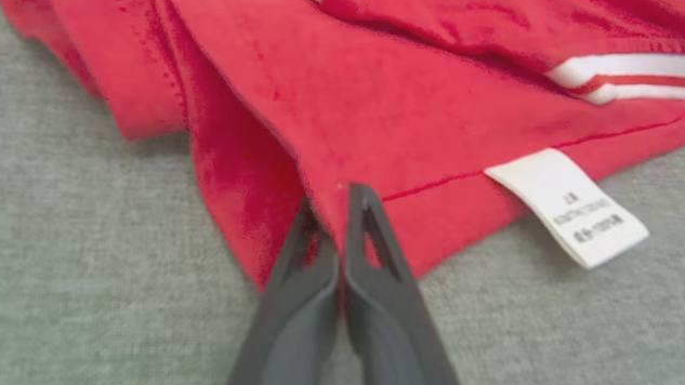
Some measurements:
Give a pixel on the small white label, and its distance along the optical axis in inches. (569, 207), 5 inches
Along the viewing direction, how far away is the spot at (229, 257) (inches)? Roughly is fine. 4 inches.
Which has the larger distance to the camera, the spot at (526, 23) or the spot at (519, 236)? The spot at (526, 23).
